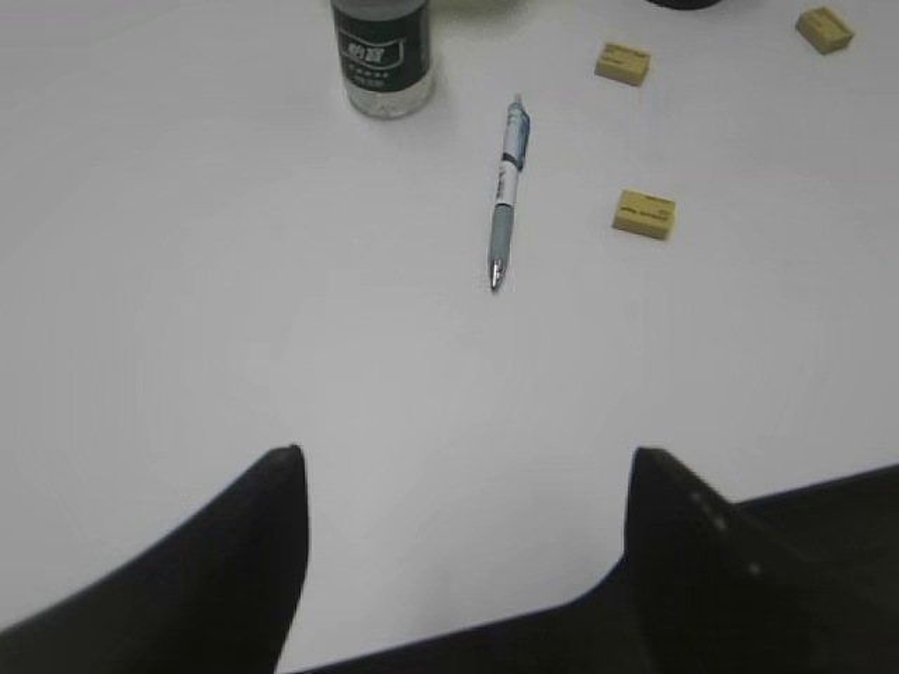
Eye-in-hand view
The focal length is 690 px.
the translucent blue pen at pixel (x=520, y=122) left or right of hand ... right
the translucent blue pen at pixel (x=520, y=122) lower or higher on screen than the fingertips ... higher
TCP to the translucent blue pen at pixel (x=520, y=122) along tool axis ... 14.1 in
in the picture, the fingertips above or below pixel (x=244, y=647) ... above
